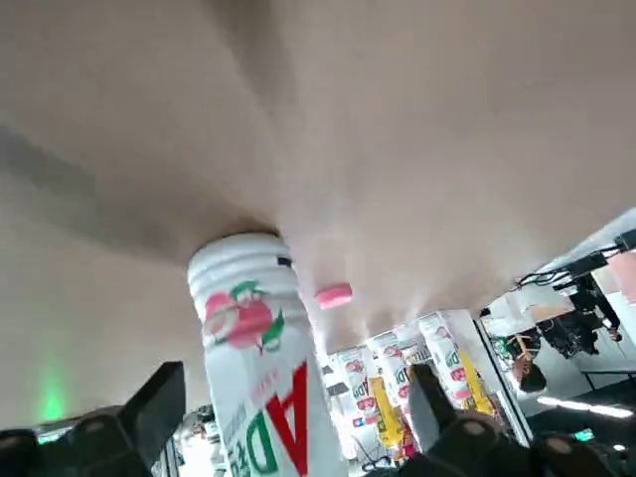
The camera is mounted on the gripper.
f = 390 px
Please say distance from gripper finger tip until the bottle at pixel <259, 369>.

1.8 inches from the fingertips.

